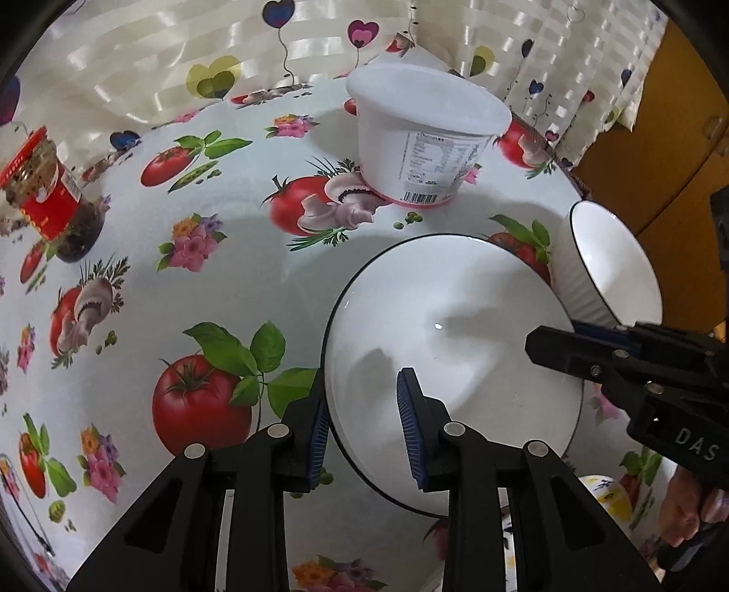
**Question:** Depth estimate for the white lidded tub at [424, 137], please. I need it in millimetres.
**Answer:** 142 mm

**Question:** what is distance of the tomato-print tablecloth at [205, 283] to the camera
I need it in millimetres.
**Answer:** 167 mm

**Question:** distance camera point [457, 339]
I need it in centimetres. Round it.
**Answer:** 14 cm

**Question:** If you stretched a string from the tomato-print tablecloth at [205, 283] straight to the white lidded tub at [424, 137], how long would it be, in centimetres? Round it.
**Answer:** 17 cm

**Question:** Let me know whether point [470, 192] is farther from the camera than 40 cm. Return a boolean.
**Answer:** false

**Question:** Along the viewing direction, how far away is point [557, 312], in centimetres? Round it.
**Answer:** 12 cm

